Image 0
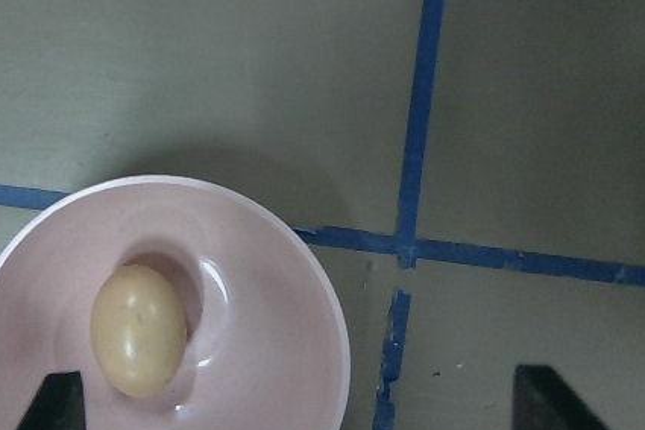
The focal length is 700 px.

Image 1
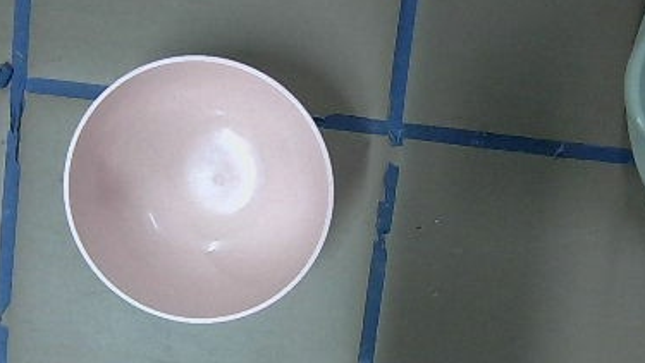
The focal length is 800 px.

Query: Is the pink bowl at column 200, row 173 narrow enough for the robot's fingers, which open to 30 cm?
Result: yes
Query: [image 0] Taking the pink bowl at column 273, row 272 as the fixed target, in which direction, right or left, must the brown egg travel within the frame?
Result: right
